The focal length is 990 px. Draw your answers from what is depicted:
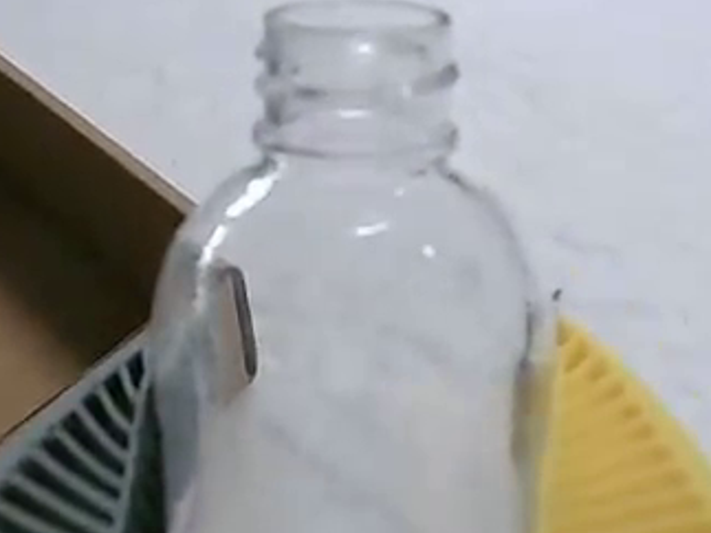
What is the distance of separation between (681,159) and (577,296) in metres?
0.066

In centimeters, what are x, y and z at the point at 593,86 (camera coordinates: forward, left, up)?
(33.5, -8.0, 6.0)

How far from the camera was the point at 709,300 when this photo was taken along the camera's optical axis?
273 millimetres

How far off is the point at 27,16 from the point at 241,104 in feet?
0.348

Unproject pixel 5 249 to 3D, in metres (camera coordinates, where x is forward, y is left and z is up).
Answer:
(0.291, 0.104, 0.005)

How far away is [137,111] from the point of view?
335mm

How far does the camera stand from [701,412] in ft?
0.825

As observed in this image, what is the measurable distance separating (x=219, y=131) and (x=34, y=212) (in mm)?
67

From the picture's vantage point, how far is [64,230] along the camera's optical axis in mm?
286

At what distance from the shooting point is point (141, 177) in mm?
239

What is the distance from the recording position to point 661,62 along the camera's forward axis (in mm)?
342

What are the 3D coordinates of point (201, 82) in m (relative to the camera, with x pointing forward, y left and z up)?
(0.344, 0.054, 0.065)

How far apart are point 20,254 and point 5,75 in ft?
0.178

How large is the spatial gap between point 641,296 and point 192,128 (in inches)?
5.97

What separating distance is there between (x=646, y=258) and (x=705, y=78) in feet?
0.291

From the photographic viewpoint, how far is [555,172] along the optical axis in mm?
305

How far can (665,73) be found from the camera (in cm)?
33.8

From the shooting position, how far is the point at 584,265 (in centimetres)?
28.1
